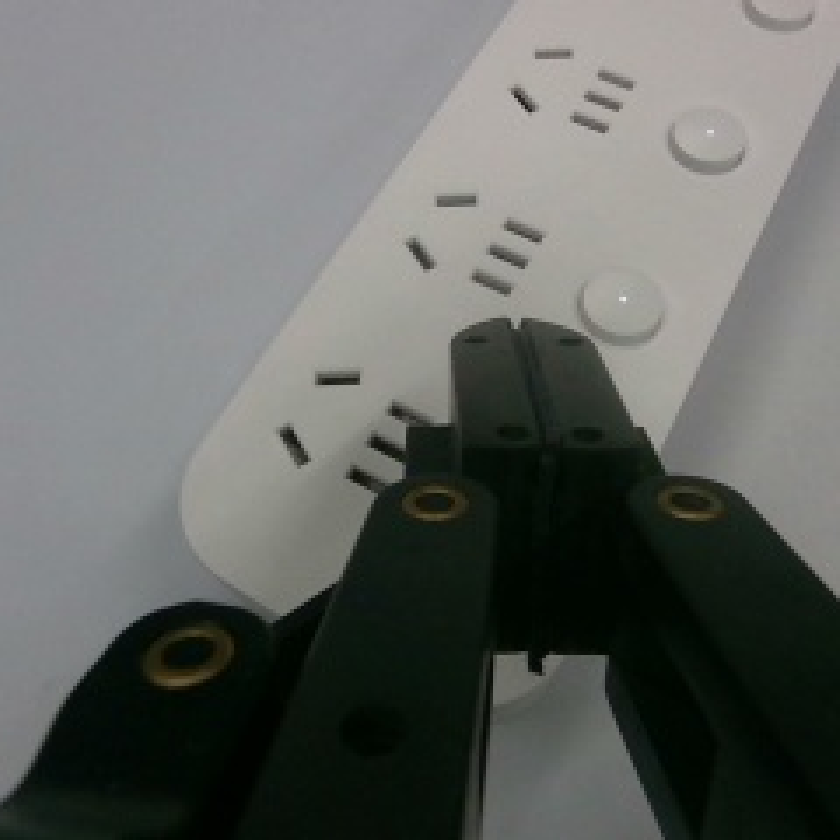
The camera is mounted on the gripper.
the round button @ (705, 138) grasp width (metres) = 0.015
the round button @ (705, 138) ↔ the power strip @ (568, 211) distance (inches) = 1.2
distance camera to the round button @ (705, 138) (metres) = 0.149
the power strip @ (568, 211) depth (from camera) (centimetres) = 14.5
